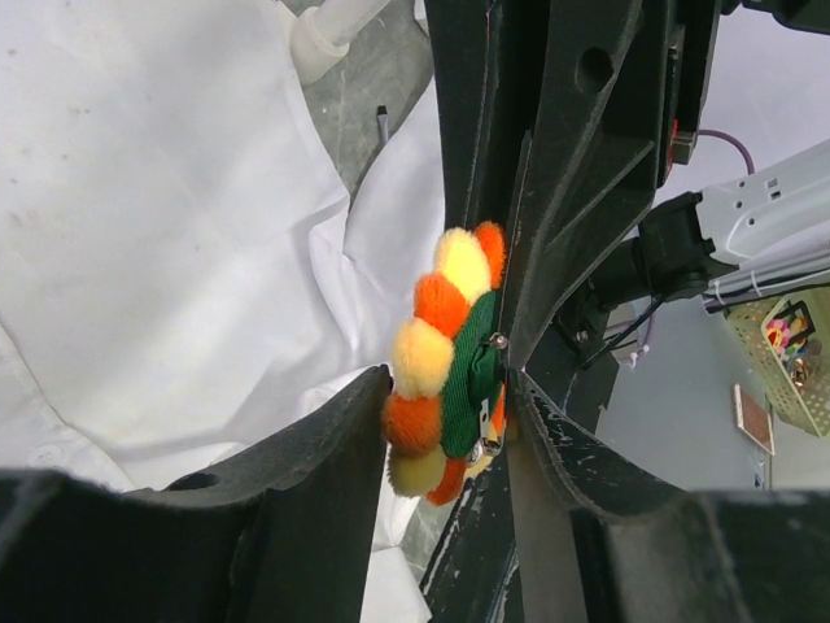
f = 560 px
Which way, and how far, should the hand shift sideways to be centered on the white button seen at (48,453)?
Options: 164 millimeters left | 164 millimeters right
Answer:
164 millimeters left
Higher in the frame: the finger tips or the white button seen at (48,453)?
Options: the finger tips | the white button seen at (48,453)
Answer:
the finger tips
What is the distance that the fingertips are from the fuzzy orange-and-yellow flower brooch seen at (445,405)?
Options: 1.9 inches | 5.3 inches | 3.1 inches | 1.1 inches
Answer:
1.1 inches
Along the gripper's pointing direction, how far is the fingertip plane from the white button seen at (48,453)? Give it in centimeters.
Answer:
1.6 centimeters
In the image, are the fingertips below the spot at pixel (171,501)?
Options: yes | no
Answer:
no
